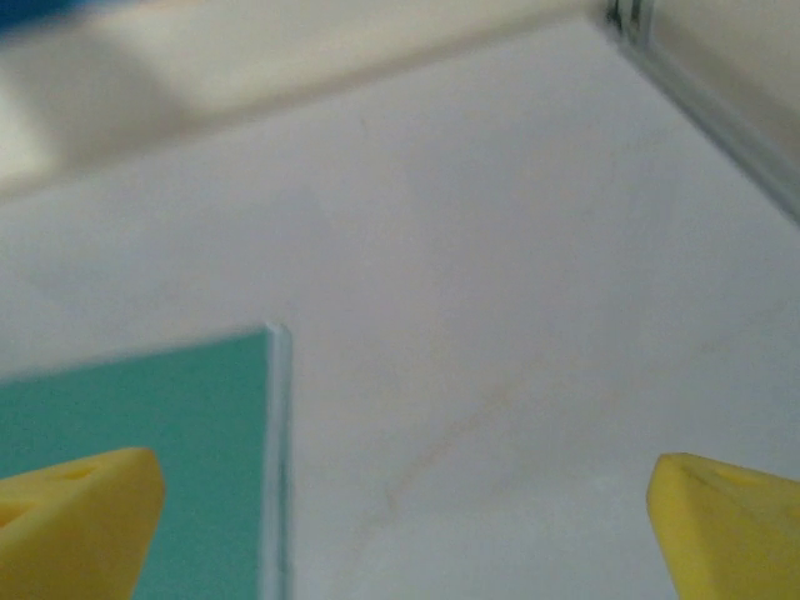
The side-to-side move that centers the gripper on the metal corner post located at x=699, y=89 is 24.6 cm to the right.
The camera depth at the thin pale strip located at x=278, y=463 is 27.6 cm.
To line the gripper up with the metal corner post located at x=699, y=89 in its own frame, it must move 4.7 cm up.
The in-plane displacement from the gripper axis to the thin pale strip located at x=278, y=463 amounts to 7.0 cm to the left and 13.4 cm down.
